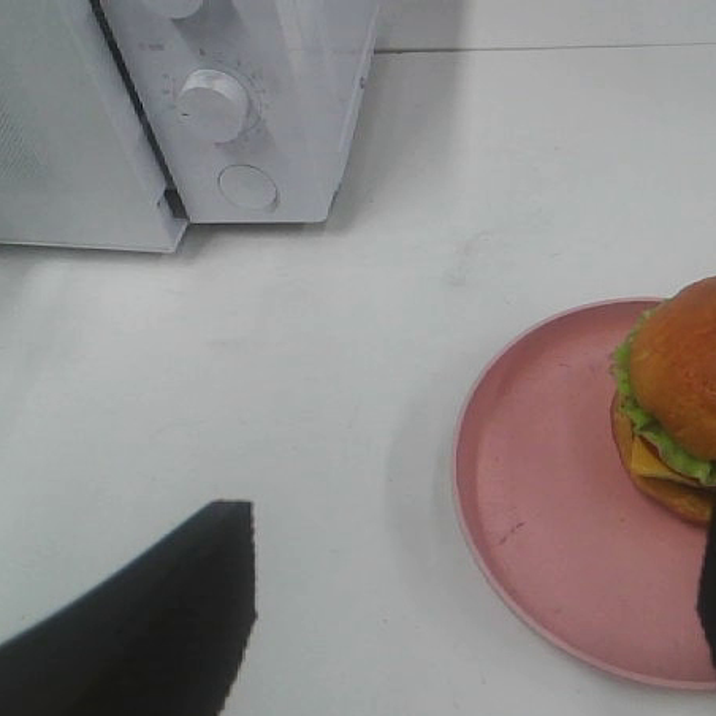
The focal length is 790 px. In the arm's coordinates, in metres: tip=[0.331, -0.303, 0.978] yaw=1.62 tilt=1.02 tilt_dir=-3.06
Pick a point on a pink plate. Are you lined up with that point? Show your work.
Pink plate: pixel (558, 523)
Where the gripper would land if it went straight down: below the image
Error right in the image: about 0.033 m
Error up in the image: about 0.119 m
Image right, in the arm's axes = (cos(yaw), sin(yaw)) = (cos(1.62), sin(1.62)) = (-0.049, 0.999)
Image up, in the arm's axes = (-sin(yaw), cos(yaw)) = (-0.999, -0.049)
Move = error right * image right + error up * image up = 0.033 * (-0.049, 0.999) + 0.119 * (-0.999, -0.049) = (-0.120, 0.027) m
New position = tip + move = (0.331, -0.303) + (-0.120, 0.027) = (0.211, -0.276) m
Length of the move = sqrt((-0.120)^2 + 0.027^2) = 0.123 m
Lined up (within 0.02 m)? 0.123 >= 0.02, so no
